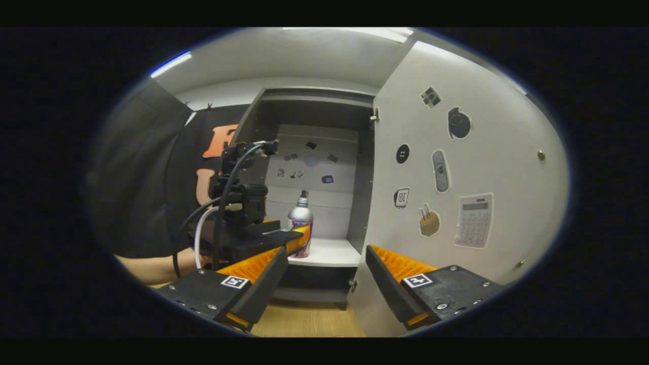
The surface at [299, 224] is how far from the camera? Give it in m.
Around 0.417 metres

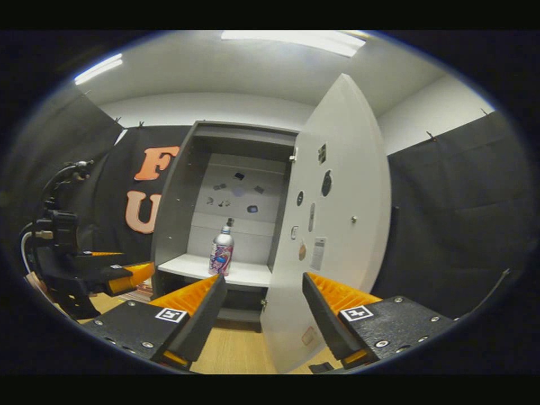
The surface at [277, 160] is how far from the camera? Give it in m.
Around 0.865 metres

